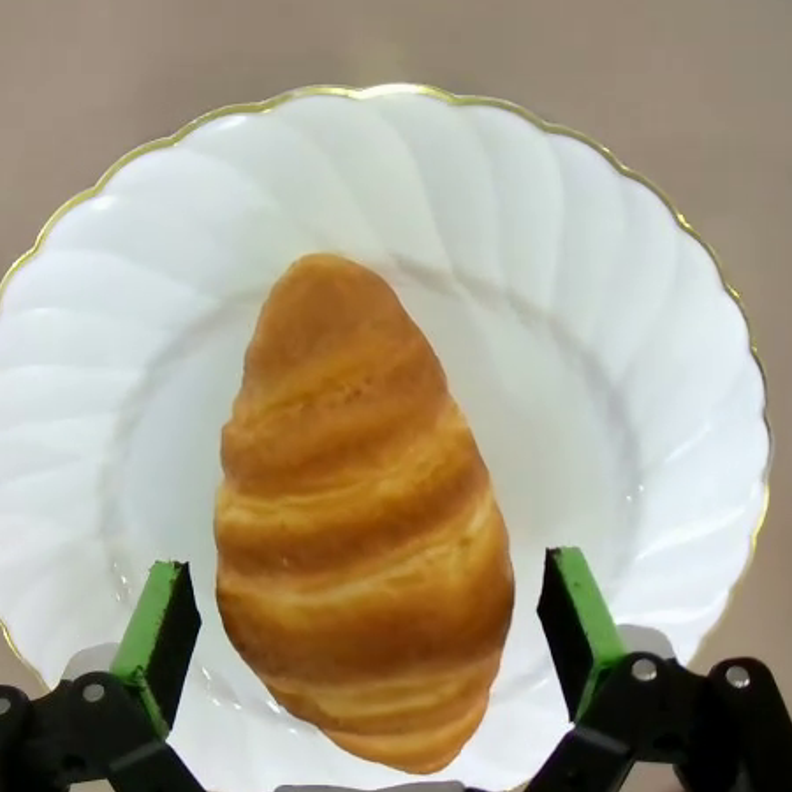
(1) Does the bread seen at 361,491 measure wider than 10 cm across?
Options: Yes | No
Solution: No
